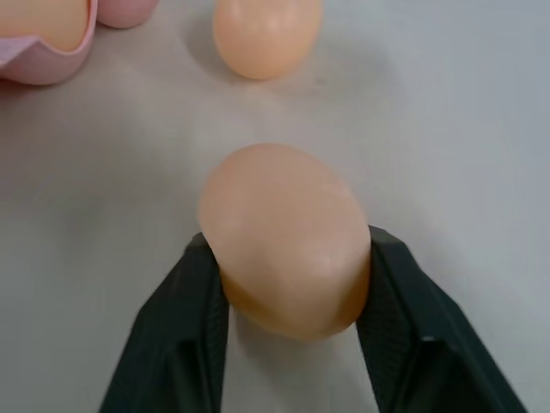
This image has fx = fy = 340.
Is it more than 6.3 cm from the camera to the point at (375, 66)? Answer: yes
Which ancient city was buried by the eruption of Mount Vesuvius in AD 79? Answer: The Roman city of Pompeii was buried by that eruption.
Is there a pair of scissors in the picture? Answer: No, there are no scissors.
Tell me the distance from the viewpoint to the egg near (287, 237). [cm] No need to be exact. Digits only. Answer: 7
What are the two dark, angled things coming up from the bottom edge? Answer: They are the fingers of a gripper.
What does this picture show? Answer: A dark two-fingered gripper is around a peach-coloured, egg-like object above a pale surface, with another similar object and some pink items near the top edge.
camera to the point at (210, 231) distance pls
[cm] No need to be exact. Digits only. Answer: 7
